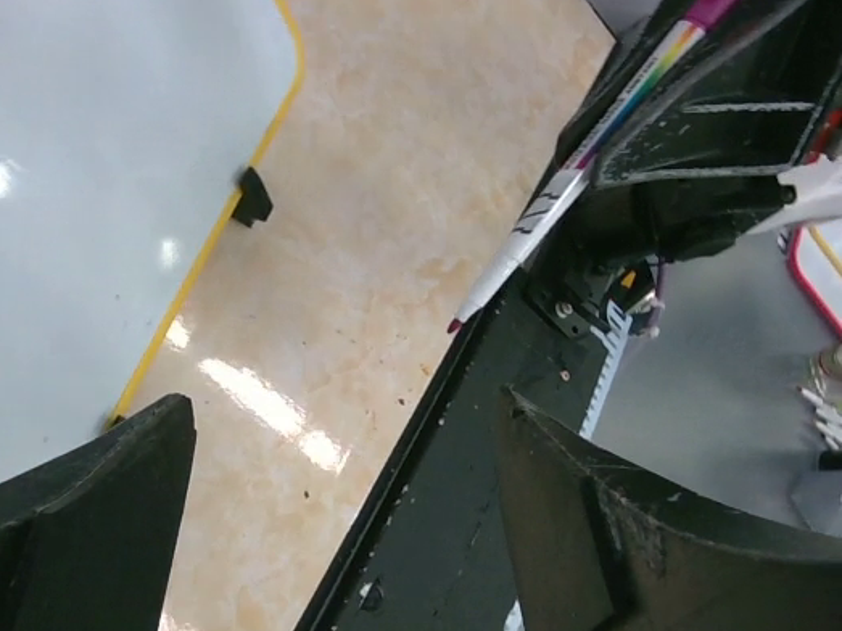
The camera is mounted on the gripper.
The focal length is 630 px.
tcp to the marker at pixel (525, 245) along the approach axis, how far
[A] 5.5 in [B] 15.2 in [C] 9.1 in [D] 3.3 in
D
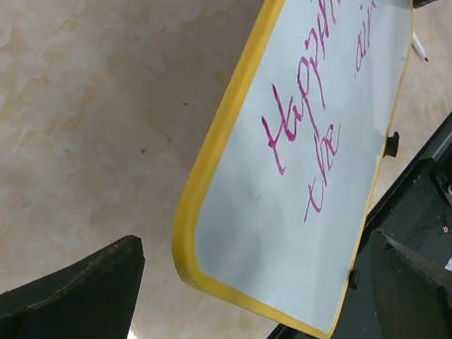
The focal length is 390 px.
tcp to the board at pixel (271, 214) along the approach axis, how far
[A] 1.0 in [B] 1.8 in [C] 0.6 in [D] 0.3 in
A
